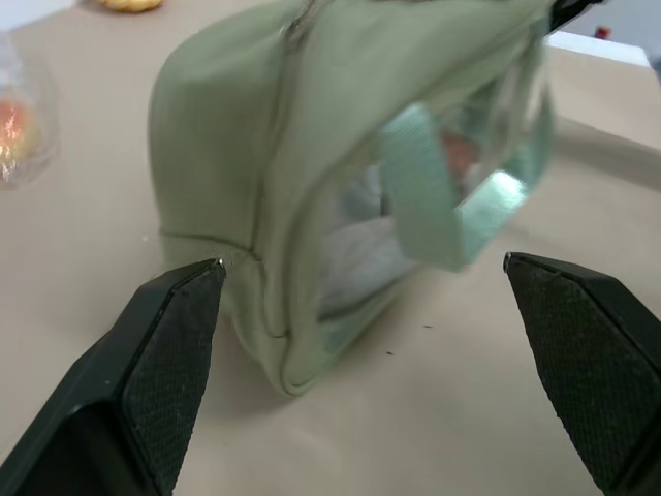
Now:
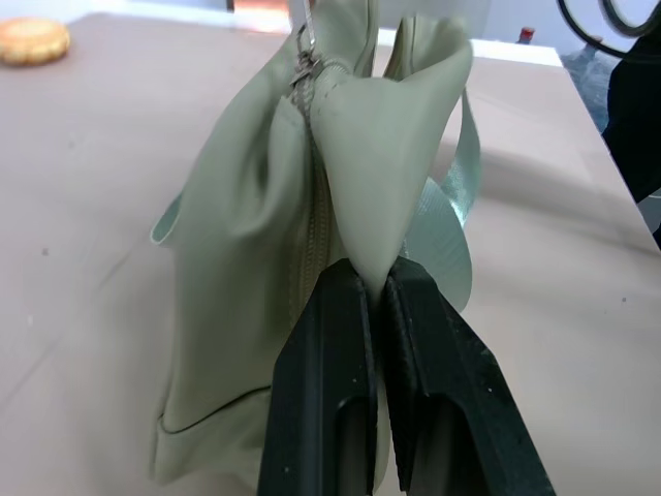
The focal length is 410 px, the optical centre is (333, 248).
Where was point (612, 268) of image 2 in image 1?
out of view
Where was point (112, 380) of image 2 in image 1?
hidden
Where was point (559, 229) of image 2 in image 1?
[624, 225]
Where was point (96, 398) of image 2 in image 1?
hidden
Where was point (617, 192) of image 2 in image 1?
out of view
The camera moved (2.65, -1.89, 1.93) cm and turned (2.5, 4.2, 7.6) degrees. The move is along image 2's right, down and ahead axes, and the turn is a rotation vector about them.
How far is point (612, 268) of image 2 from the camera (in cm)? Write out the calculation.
In image 1: out of view, so can't triangulate
Estimated depth ~ 30.4 cm
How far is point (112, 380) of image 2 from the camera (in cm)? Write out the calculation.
In image 1: hidden, so can't triangulate
Estimated depth ~ 21.2 cm
